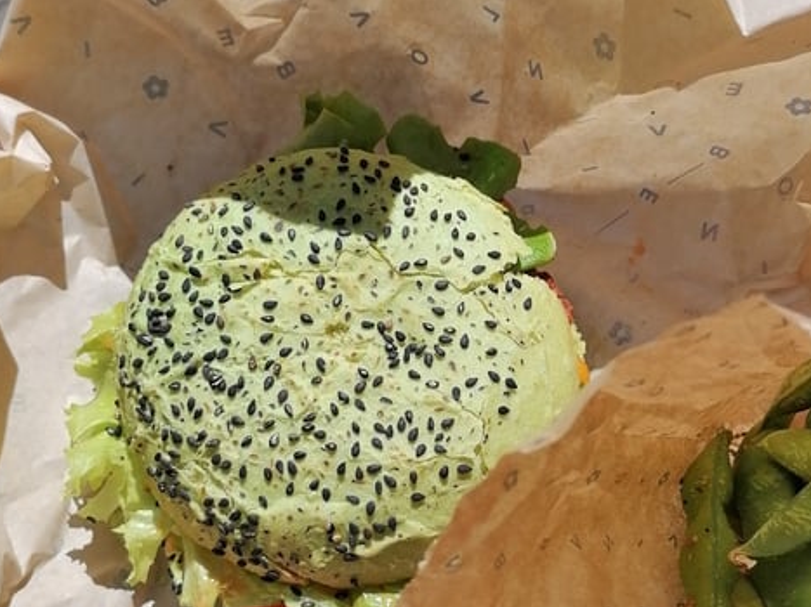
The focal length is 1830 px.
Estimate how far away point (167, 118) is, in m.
0.46
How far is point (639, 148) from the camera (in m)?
0.45
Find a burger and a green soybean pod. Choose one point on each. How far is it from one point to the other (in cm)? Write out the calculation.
Burger: pixel (318, 375), depth ~ 41.7 cm
Green soybean pod: pixel (709, 574), depth ~ 39.9 cm
Gap across the image ~ 9.8 cm
Depth gap = 41.7 - 39.9 = 1.8 cm
Distance = sqrt(gap across the image**2 + depth gap**2) = sqrt(9.8**2 + 1.8**2) = 10.0 cm
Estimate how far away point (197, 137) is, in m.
0.47
